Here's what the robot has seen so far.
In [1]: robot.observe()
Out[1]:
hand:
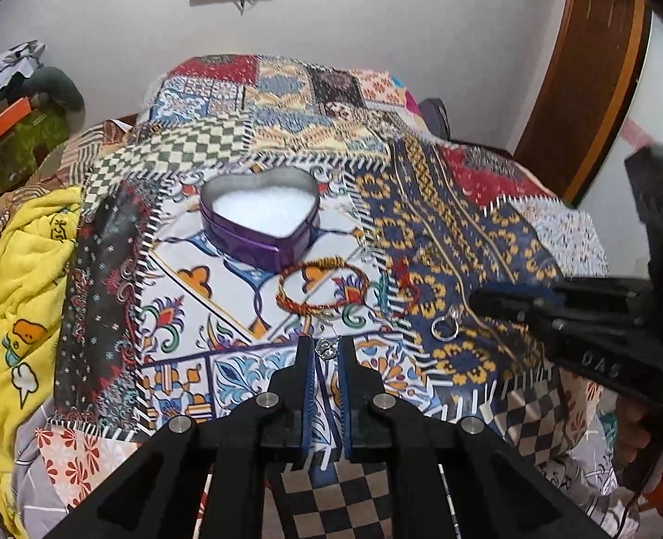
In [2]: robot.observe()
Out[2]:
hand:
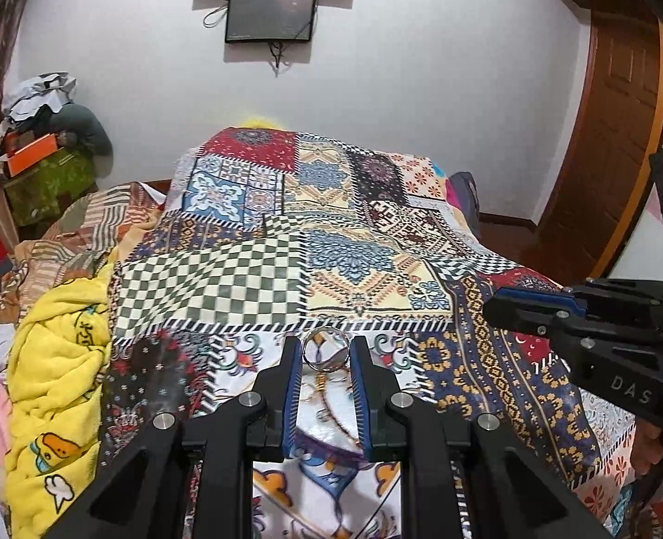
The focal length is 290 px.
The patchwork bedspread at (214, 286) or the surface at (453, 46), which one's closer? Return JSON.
{"estimate": "patchwork bedspread at (214, 286)"}
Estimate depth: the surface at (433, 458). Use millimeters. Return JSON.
{"estimate_mm": 54}
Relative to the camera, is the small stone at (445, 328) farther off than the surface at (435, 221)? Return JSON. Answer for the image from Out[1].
{"estimate": false}
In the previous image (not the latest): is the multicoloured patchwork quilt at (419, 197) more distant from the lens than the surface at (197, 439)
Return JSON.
{"estimate": true}
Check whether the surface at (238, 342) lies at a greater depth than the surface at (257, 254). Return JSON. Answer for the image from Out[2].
{"estimate": false}
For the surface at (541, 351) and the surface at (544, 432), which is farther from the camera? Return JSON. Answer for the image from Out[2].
{"estimate": "surface at (541, 351)"}
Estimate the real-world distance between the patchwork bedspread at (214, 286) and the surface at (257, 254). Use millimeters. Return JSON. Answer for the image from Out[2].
{"estimate_mm": 69}
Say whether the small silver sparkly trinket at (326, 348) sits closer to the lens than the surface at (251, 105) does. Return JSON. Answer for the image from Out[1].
{"estimate": true}
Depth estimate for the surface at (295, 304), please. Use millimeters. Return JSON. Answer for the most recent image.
{"estimate_mm": 295}
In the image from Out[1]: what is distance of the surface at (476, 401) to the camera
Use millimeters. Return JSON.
{"estimate_mm": 136}
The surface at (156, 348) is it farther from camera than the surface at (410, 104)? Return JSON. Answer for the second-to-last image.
{"estimate": false}
